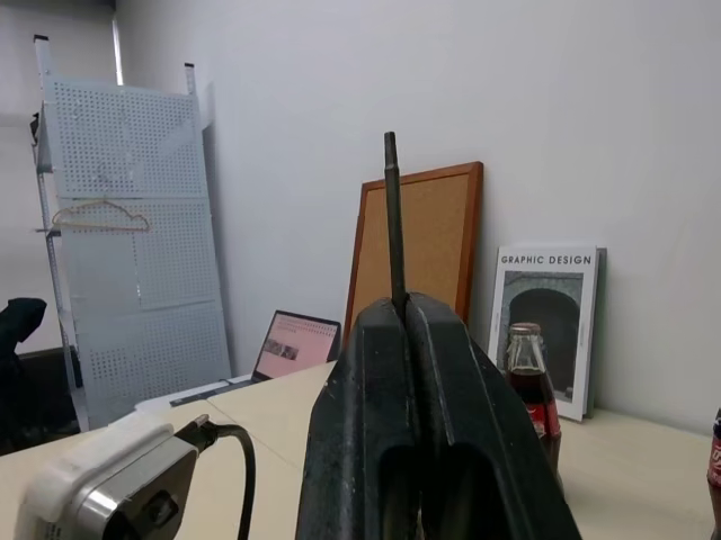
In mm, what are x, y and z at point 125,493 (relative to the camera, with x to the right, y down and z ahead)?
(-68, 67, 132)

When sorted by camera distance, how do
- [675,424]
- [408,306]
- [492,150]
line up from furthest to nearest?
[492,150] > [675,424] > [408,306]

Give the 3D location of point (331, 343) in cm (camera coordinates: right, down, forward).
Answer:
(-5.6, 18.3, 111.2)

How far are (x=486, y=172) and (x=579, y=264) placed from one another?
224mm

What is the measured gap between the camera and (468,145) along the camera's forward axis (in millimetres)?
770

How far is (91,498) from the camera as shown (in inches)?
5.02

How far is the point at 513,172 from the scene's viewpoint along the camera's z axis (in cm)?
71.2

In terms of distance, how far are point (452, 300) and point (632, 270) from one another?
26.5 centimetres

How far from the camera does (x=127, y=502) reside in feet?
0.430

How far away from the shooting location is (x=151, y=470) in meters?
0.143

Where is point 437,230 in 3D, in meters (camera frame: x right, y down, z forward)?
(0.147, -0.071, 0.784)

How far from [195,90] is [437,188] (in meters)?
1.287

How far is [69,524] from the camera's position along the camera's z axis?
0.126 metres

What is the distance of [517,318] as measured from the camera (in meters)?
0.673

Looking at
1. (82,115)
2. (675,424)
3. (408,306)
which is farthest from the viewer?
(82,115)

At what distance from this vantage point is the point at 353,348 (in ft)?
0.244

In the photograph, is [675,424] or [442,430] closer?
[442,430]

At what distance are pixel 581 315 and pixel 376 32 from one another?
67.9 cm

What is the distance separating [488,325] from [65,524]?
0.714 m

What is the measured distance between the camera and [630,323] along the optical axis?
600 millimetres

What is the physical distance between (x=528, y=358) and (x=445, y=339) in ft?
1.140

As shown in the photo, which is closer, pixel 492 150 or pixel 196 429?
pixel 196 429
